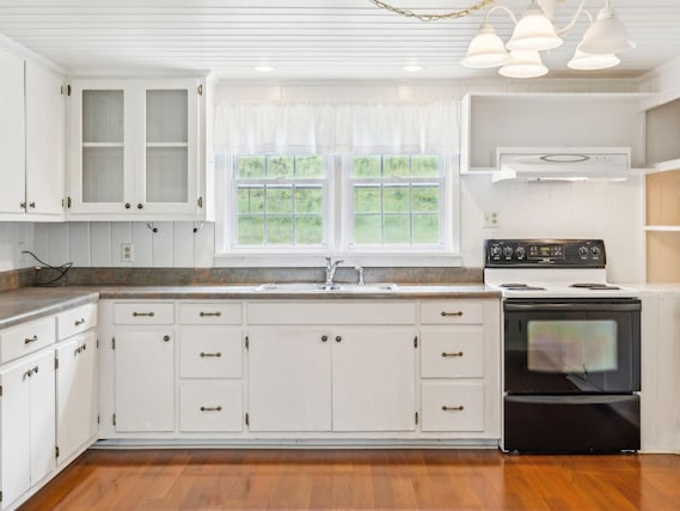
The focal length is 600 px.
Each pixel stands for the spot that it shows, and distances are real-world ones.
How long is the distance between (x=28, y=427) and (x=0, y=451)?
8.1 inches

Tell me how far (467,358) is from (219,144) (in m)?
2.01

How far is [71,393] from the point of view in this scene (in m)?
3.04

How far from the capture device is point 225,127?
3.80 meters

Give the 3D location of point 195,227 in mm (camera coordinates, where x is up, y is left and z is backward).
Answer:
(176, 924, -3857)

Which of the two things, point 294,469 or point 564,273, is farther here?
point 564,273

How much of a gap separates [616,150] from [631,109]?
48cm

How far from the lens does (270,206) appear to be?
13.0ft

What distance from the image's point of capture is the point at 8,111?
304 cm

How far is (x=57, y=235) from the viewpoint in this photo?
3859 millimetres

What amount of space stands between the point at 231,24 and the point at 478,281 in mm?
2118

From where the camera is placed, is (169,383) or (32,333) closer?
(32,333)

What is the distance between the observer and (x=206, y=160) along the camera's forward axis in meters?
3.61

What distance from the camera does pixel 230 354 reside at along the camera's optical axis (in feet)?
11.0

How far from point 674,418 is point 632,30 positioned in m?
2.07

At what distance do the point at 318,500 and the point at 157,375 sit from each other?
3.92 feet

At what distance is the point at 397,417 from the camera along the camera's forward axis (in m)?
3.32

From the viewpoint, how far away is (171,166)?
142 inches

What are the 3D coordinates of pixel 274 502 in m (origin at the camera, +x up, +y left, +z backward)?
(-1.12, 0.30, -2.73)

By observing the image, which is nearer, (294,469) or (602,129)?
(294,469)

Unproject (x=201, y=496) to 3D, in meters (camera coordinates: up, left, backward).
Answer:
(-1.12, 0.64, -2.81)
